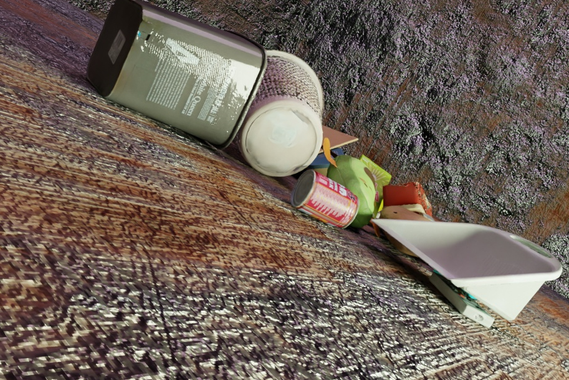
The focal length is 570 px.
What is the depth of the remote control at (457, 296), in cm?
90.5
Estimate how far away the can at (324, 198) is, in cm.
90.9
